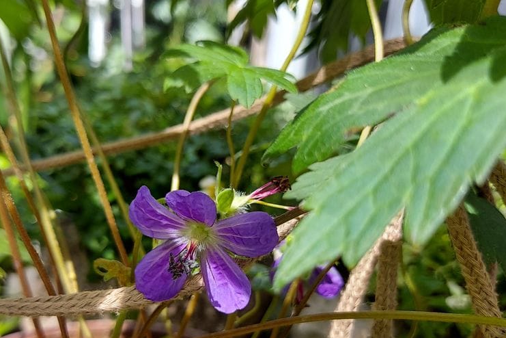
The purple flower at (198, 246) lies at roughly 17 centimetres from the camera.
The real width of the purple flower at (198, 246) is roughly 3 centimetres.
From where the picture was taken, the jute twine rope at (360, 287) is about 19 centimetres away.
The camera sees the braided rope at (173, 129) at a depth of 24 centimetres.
